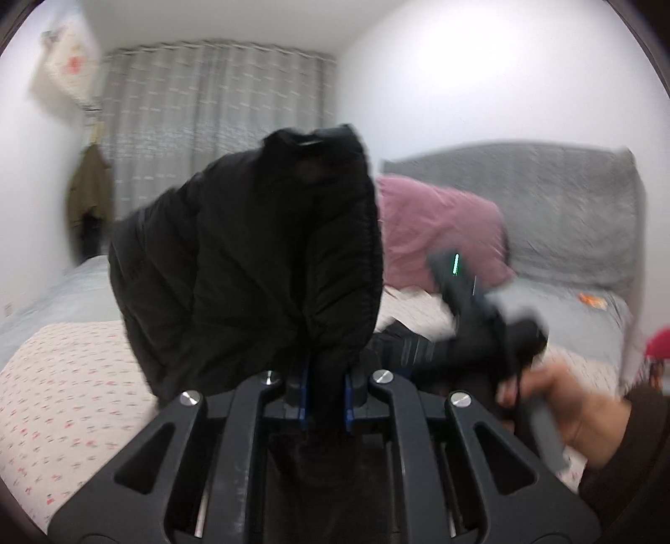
The camera depth at the spot at <253, 228> is 9.9 cm.
Seen from the camera, the spot at <531, 183> lies at a depth of 94.8 cm.
Between the spot at <358, 295> and the spot at <340, 370>, the distance is 3.0 cm.
